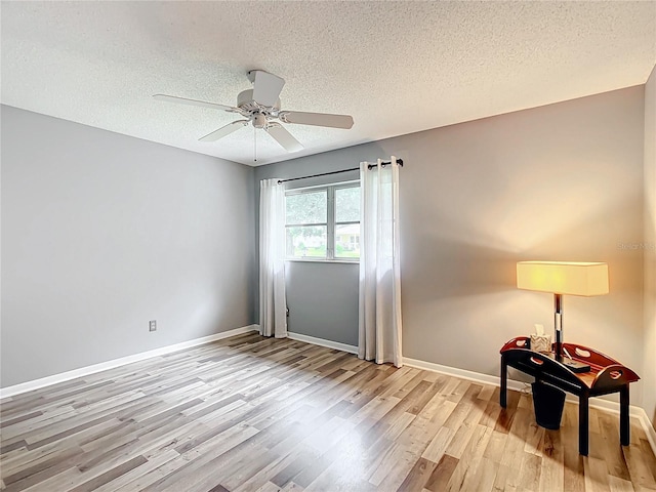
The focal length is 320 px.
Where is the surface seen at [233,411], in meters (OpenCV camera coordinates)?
(-0.74, 1.30, 2.49)

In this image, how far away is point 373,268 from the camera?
11.8ft

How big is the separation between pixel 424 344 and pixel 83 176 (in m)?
3.89

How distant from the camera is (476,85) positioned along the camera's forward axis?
238 centimetres

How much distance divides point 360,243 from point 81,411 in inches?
115

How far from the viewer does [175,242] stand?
3.98 metres

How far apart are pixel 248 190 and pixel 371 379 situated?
128 inches

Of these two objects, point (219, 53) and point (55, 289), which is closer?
point (219, 53)

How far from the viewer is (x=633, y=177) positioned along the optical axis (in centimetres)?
238

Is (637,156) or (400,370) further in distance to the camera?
(400,370)

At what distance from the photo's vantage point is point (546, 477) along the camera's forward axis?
1769 mm

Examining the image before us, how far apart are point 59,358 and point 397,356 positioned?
3.33 metres

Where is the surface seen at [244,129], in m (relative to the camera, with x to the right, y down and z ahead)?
(-0.87, -1.21, 3.31)

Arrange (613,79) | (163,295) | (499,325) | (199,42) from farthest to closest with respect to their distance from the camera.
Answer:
(163,295)
(499,325)
(613,79)
(199,42)

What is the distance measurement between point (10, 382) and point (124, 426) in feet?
4.52

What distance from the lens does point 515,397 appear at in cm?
272

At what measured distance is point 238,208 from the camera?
15.6ft

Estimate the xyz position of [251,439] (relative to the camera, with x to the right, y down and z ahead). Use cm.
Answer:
(-51, 130, 213)

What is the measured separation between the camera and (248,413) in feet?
8.07

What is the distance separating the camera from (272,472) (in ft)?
5.98

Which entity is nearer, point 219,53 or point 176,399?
point 219,53

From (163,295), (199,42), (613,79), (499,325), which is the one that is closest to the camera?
(199,42)

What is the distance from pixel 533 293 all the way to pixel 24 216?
4.54 m
